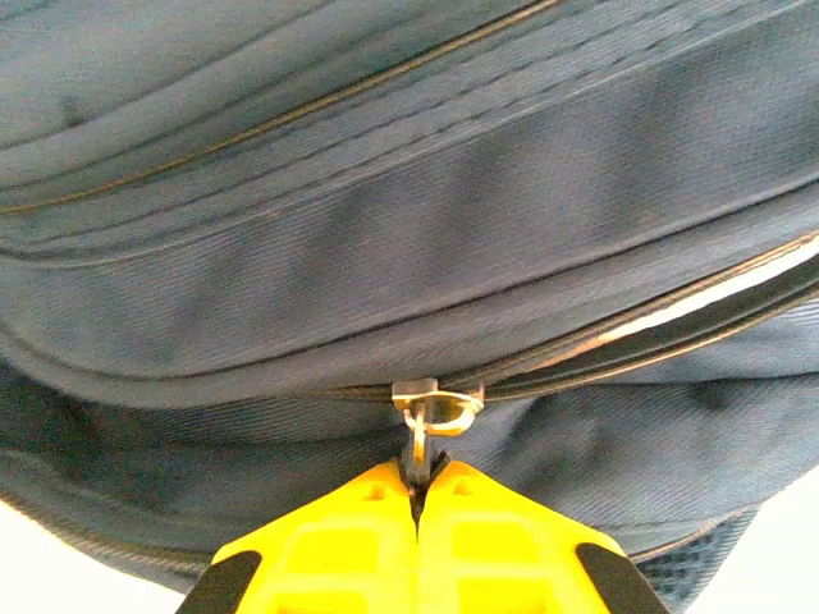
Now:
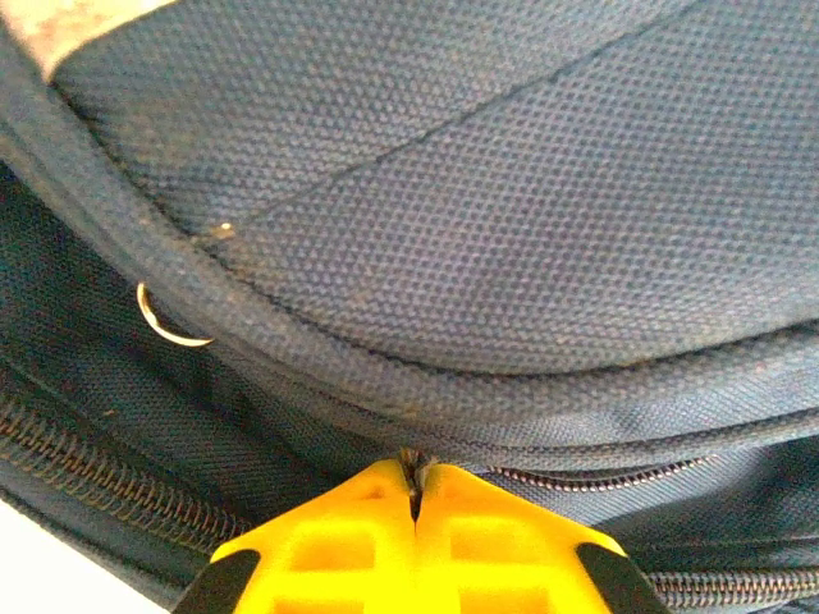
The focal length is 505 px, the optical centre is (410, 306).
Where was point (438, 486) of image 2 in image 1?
moved
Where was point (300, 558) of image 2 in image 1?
on the gripper
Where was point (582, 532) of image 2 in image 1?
on the gripper
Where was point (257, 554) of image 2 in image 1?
on the gripper
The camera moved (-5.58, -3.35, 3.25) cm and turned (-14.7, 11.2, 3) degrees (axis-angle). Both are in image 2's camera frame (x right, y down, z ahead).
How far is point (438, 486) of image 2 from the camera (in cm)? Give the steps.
Same point in image 1: it moved, so can't triangulate
Depth ≈ 8.0 cm
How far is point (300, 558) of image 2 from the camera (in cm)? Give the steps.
Same point in image 1: it moves with the camera, so can't triangulate
Depth ≈ 6.4 cm
